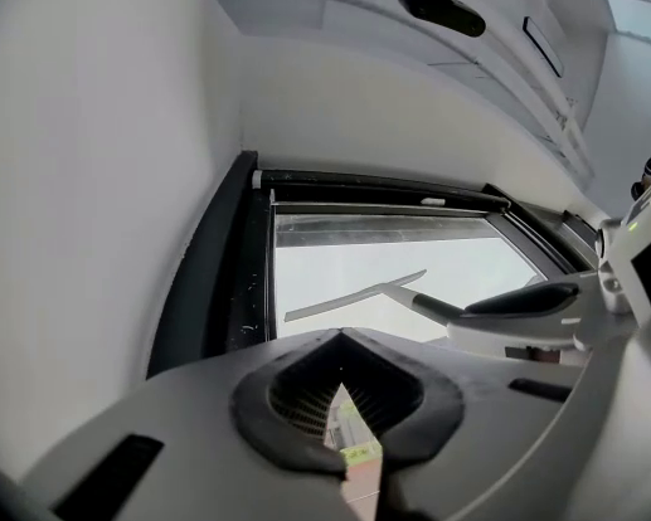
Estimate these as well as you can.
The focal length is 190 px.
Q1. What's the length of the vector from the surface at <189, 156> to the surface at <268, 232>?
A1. My estimate is 12.9cm.

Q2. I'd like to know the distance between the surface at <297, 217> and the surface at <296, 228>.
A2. I get 3.8cm.

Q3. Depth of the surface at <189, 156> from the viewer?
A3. It's roughly 15.5cm from the lens.

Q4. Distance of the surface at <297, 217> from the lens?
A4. 43.1cm, roughly.

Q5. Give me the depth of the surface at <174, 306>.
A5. Its depth is about 11.9cm.

